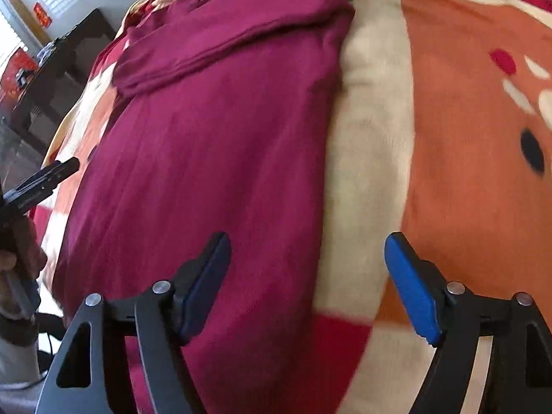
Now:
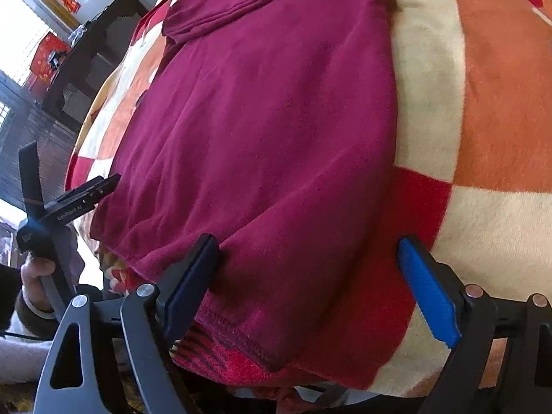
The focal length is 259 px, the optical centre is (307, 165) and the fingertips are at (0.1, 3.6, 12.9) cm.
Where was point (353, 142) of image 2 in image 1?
[273, 278]
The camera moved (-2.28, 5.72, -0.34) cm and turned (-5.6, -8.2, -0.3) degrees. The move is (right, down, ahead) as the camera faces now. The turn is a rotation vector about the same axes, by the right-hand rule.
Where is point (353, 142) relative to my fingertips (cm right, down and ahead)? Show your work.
In image 1: (273, 278)
Lens distortion: too large to triangulate
Depth by eye ≈ 13.0 cm
Right of the camera = (x - centre x) × depth / focal length = (353 - 307) × 13.0 / 259 = 2.3 cm
Down from the camera = (y - centre y) × depth / focal length = (142 - 165) × 13.0 / 259 = -1.2 cm
Offset = (right, down, depth) - fingertips = (2.3, -1.2, 13.0) - (0.1, 3.6, 12.9) = (2.2, -4.8, 0.1) cm
Between the fingers? no
